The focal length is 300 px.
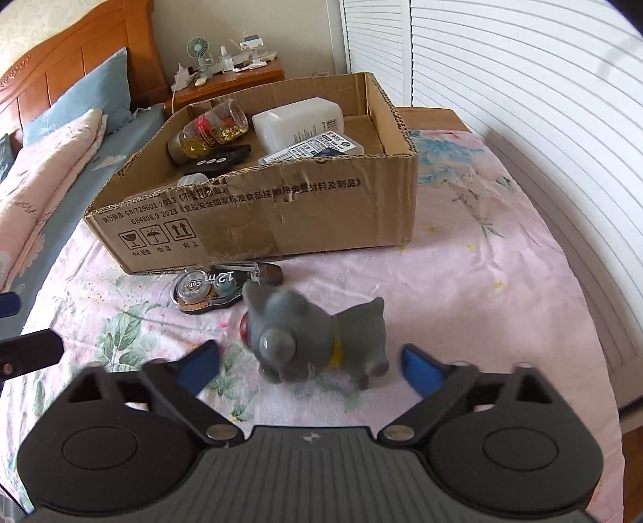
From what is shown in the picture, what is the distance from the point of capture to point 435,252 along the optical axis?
0.679ft

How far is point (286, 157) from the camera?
26.4 centimetres

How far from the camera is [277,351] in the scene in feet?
0.389

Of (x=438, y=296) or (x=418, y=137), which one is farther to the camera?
(x=418, y=137)

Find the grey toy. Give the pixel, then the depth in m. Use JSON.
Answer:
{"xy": [314, 338], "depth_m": 0.123}

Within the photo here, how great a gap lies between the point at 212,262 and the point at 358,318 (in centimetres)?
13.8

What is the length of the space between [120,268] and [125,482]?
10.79 inches

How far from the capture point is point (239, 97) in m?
0.337

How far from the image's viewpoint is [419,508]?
34 millimetres

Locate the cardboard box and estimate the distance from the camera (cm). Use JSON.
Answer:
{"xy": [321, 217], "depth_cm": 19.0}

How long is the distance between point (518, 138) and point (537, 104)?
7.4 centimetres

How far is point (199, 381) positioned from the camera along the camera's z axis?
118 millimetres

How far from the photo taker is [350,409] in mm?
151

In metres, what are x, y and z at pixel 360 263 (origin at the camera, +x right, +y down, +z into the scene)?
(0.035, -0.009, 0.213)

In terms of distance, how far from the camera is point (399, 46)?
0.626 metres

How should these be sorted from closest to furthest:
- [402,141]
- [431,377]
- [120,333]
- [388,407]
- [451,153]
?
[431,377] → [388,407] → [402,141] → [120,333] → [451,153]

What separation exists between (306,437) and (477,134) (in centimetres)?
57.8

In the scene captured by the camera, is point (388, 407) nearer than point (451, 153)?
Yes

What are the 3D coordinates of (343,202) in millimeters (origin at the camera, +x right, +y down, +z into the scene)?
(20, -45, 180)
